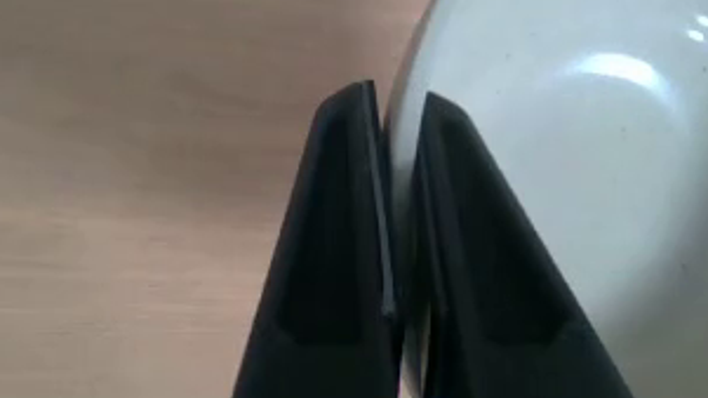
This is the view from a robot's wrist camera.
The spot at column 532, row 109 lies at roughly 17.0 centimeters from the camera.
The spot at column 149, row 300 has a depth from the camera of 21.9 centimeters.
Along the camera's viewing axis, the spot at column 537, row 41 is 16.4 centimeters out.
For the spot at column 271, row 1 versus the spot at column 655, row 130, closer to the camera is the spot at column 655, row 130.
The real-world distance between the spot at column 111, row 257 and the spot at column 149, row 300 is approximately 1.6 centimeters.
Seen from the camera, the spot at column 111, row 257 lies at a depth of 21.8 centimeters.
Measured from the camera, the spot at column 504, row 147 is 16.8 centimeters away.
